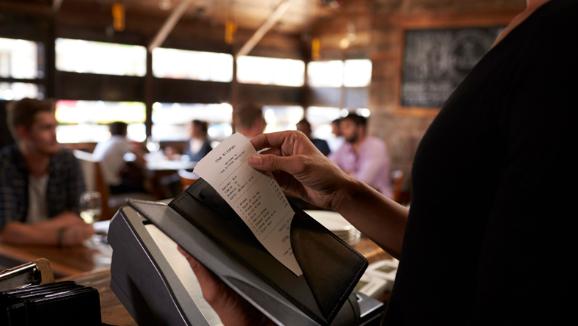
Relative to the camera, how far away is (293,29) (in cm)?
847

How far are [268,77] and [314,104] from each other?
114cm

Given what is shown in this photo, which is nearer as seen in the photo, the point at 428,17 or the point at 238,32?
the point at 428,17

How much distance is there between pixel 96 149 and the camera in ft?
18.0

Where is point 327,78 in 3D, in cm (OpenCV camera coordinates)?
(78, -173, 870)

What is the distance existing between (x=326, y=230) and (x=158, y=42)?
22.0ft

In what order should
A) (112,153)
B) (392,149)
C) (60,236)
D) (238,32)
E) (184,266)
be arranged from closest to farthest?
(184,266) → (60,236) → (112,153) → (392,149) → (238,32)

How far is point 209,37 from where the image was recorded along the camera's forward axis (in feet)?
24.5

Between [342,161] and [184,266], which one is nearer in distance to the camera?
[184,266]

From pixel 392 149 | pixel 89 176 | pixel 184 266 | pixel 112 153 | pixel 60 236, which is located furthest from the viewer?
pixel 392 149

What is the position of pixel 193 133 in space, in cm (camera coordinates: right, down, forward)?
(-130, -40, 580)

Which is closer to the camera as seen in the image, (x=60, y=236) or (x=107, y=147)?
(x=60, y=236)

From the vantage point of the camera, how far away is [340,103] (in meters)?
8.38

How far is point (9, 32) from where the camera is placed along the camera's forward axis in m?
5.36

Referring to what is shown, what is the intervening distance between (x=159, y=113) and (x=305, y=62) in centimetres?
338

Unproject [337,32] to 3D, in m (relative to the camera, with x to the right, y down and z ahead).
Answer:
(0.91, -2.46, 8.08)

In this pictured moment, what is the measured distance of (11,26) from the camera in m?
5.36

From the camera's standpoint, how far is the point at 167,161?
225 inches

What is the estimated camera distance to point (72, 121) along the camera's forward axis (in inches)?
246

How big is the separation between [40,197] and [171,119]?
207 inches

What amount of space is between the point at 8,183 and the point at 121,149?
3.06 m

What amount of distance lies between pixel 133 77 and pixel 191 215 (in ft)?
21.8

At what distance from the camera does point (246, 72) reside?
8.12 meters
